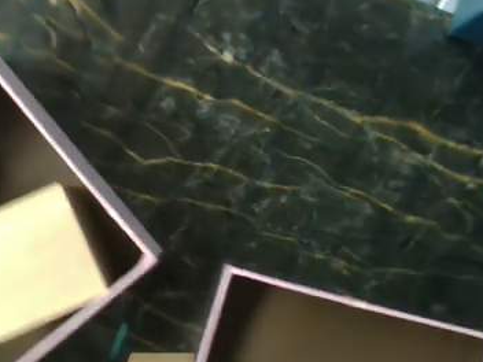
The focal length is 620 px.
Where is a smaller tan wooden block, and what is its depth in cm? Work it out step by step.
Location: (21, 247)
Opposite edges: (3, 205), (53, 319)
Apparent size = sqrt((53 - 3)^2 + (319 - 205)^2) = 124 px
Physical size: about 6.0 cm
Distance = focal length * physical size / apparent size = 620 * 6.0 / 124 = 30.0 cm
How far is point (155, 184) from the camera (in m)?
0.36
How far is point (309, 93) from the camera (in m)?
0.35
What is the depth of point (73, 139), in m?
0.36
